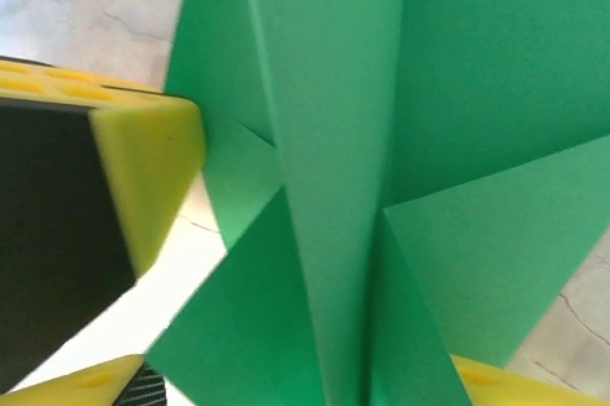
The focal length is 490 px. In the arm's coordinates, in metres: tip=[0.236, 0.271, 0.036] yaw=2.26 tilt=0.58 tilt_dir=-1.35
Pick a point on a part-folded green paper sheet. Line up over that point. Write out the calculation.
Part-folded green paper sheet: at (433, 81)
Spot straight below the gripper: (284, 378)
Error right in the image ≈ 0.020 m
Error up in the image ≈ 0.055 m
Image right, in the arm's axes = (cos(yaw), sin(yaw)) = (cos(2.26), sin(2.26)) = (-0.636, 0.772)
Image up, in the arm's axes = (-sin(yaw), cos(yaw)) = (-0.772, -0.636)
Move = error right × image right + error up × image up = 0.020 × (-0.636, 0.772) + 0.055 × (-0.772, -0.636) = (-0.055, -0.020) m
Goal = tip + move = (0.236, 0.271) + (-0.055, -0.020) = (0.181, 0.251) m
Distance to move = √((-0.055)² + (-0.020)²) = 0.059 m
Lined up to begin with (within 0.02 m)? 0.059 ≥ 0.02, so no
